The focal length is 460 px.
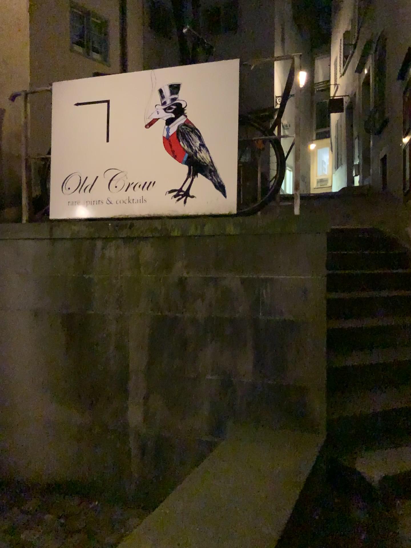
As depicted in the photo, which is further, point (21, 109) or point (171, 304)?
point (21, 109)

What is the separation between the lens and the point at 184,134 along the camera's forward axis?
8.95 ft

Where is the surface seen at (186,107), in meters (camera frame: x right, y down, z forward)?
(-0.11, -0.97, 2.73)

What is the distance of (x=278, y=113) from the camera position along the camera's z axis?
3275 millimetres

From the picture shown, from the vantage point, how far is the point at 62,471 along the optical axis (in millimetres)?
2930

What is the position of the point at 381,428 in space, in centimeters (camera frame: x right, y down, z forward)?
(102, 93, 264)

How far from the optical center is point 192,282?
2654mm

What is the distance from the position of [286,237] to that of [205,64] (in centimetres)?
118

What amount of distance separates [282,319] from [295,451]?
679mm

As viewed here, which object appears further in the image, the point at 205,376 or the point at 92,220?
the point at 92,220

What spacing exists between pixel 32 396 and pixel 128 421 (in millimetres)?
705

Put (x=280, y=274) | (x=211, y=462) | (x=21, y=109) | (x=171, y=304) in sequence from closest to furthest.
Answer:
(x=211, y=462) < (x=280, y=274) < (x=171, y=304) < (x=21, y=109)

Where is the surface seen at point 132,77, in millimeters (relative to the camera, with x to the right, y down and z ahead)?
(-450, -1196, 2852)

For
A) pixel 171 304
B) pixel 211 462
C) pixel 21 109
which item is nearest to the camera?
pixel 211 462

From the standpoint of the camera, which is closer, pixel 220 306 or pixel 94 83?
pixel 220 306

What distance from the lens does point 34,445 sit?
2.99 m

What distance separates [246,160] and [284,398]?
55.7 inches

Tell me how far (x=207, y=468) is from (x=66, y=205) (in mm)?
1832

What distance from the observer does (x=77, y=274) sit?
9.40ft

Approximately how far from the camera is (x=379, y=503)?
2230 millimetres

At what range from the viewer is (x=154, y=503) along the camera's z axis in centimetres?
271

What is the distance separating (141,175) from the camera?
280cm

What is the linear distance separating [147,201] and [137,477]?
1.69 metres
